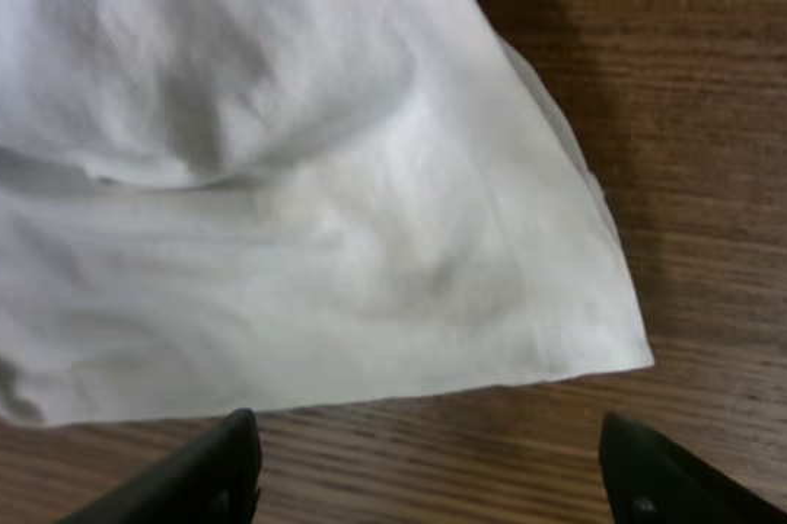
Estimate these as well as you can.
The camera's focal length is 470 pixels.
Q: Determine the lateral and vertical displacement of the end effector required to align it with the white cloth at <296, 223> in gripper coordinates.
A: Left by 3.7 centimeters, up by 2.9 centimeters.
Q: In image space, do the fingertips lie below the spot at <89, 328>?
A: Yes.
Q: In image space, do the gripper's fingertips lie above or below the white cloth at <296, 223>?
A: Below.
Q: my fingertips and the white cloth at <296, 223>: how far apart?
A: About 6.4 centimeters.
